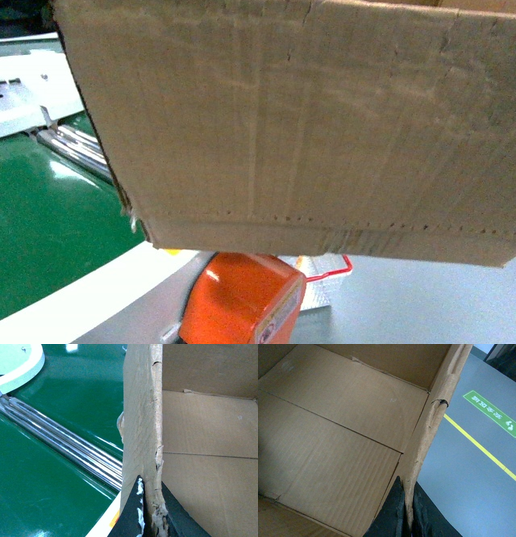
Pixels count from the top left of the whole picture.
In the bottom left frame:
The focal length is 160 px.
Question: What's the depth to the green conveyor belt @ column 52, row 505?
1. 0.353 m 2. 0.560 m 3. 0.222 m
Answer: 1.

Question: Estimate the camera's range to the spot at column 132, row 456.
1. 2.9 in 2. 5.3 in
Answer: 2.

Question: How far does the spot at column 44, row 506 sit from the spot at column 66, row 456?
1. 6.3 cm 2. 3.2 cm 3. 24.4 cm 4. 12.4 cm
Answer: 4.

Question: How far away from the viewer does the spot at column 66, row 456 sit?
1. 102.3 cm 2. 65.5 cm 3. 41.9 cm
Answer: 3.

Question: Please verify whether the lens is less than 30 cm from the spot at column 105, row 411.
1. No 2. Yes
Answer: 1.

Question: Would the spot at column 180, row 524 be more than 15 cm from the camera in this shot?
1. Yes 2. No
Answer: 2.

